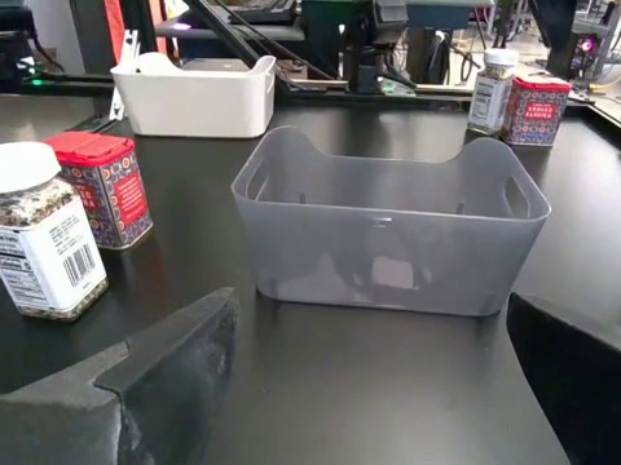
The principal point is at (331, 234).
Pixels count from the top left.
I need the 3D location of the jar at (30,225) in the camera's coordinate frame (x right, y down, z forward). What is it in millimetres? -182, -5, 247
